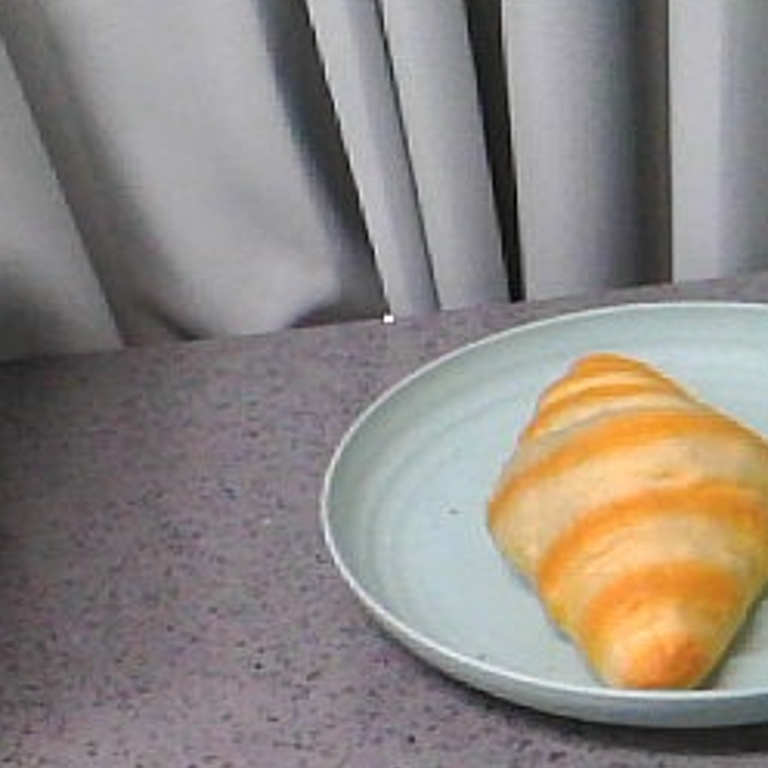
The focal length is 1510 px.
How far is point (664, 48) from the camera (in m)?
0.569
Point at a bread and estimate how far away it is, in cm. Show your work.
Position in the image: (642, 509)
Opposite edges: (514, 452), (755, 604)
Apparent span = √((755 − 514)² + (604 − 452)²) = 285 px
Real span ≈ 7.9 cm
Depth = focal length × real span / apparent span = 1510 × 7.9 / 285 = 41.9 cm
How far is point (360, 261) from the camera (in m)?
0.627
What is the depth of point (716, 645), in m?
0.393
